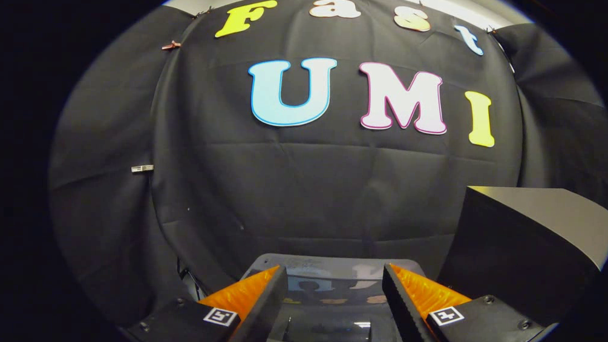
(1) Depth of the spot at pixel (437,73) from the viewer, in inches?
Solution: roughly 23.7 in
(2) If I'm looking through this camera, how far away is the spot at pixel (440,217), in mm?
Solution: roughly 656 mm
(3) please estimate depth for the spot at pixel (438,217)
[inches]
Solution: roughly 25.9 in
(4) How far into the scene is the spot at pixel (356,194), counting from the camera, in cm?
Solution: roughly 67.4 cm
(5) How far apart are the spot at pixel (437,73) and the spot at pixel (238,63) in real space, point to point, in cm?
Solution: roughly 81.4 cm
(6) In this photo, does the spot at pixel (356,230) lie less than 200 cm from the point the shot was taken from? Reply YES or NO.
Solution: YES
